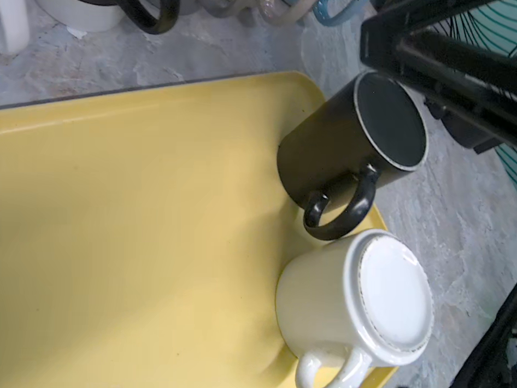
[request] How far does the black mug @ (353, 147) lie from the point of view of this shot (centimetres)? Roughly is fine.
[reply] 26 centimetres, roughly.
[request] Looking at this photo, what's the depth of the cream mug @ (353, 306) (centimetres)? Roughly is fine.
[reply] The camera is 22 centimetres from the cream mug @ (353, 306).
[request] I'd like to know the width of the black mug @ (353, 147). I need it in centimetres. Roughly is fine.
[reply] Around 7 centimetres across.
